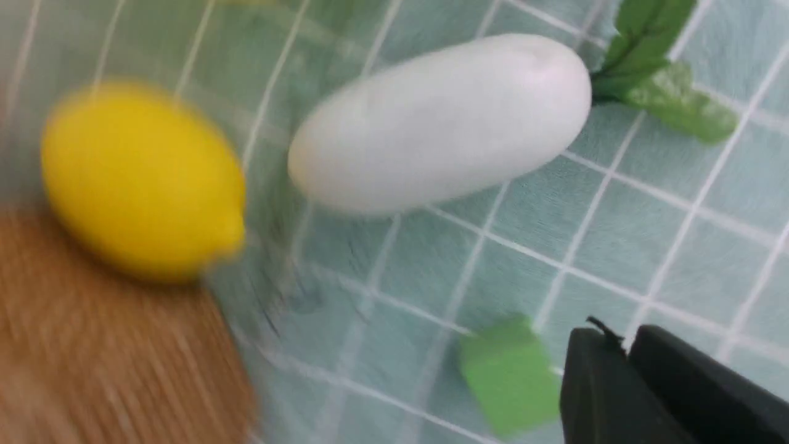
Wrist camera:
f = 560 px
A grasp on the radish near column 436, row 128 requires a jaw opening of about 0.060 metres.
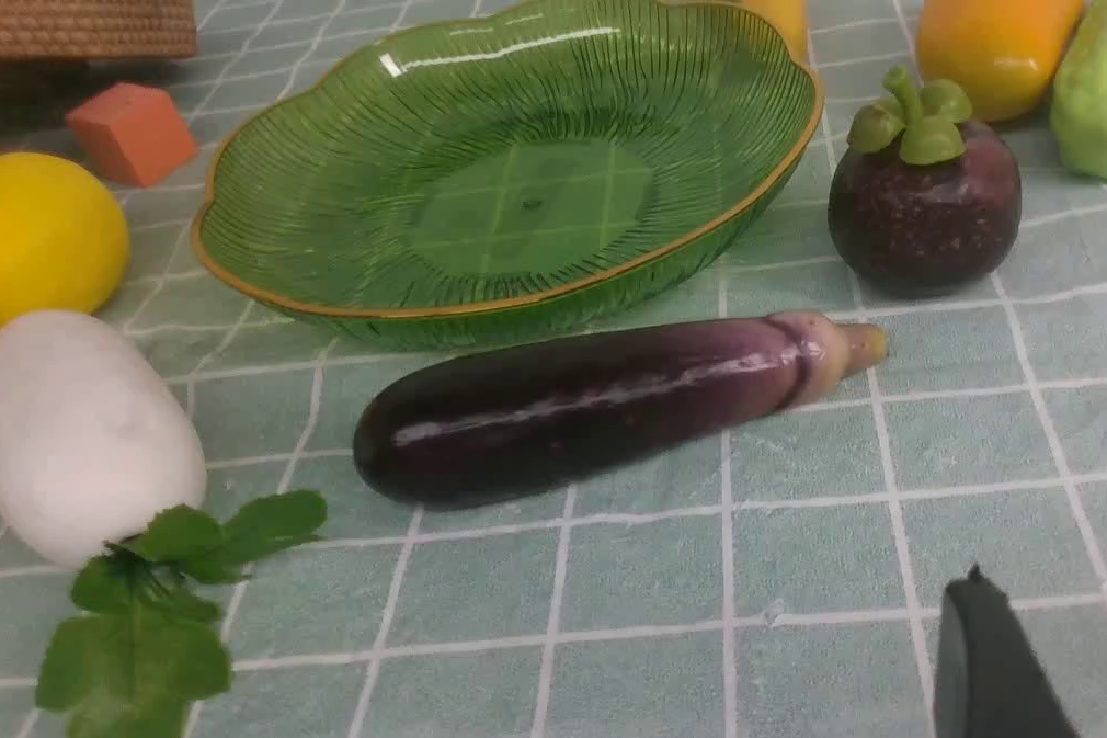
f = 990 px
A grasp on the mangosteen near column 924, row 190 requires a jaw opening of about 0.061 metres.
